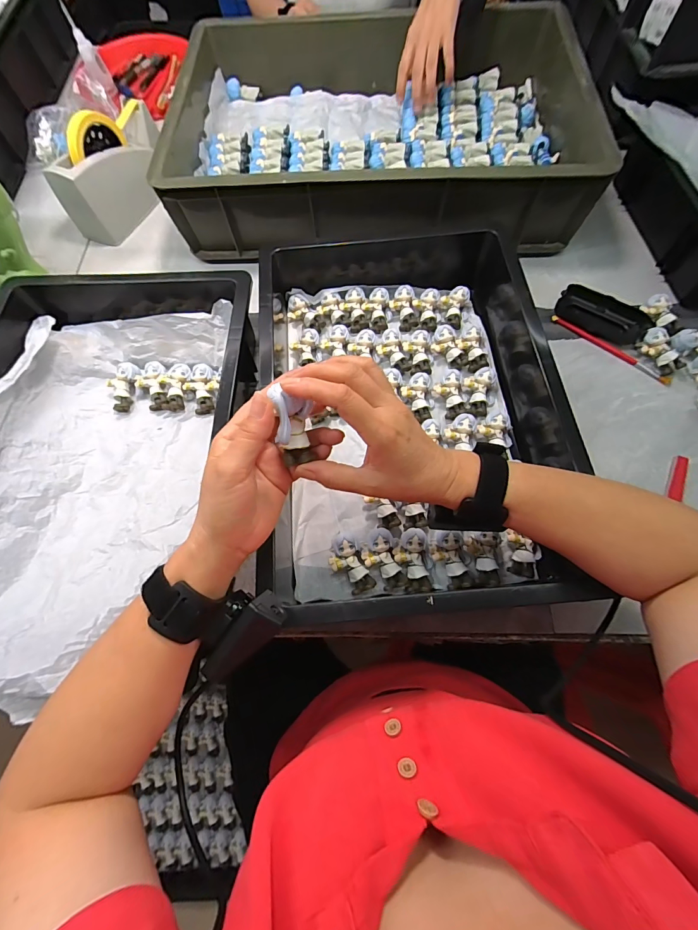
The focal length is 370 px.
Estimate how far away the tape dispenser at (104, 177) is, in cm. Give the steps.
Edges: (100, 113), (100, 244)
Real span ≈ 20.6 cm
Span in pixels = 244 - 113 = 131 px
Distance from the camera = focal length × real span / span in pixels = 370 × 20.6 / 131 = 58.2 cm
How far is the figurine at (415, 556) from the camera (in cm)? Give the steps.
Edges: (408, 529), (417, 593)
Real span ≈ 6.6 cm
Span in pixels = √((417 - 408)² + (593 - 529)²) = 65 px
Distance from the camera = focal length × real span / span in pixels = 370 × 6.6 / 65 = 37.6 cm
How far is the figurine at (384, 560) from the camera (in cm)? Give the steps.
Edges: (375, 528), (395, 592)
Real span ≈ 6.9 cm
Span in pixels = √((395 - 375)² + (592 - 528)²) = 67 px
Distance from the camera = focal length × real span / span in pixels = 370 × 6.9 / 67 = 38.1 cm
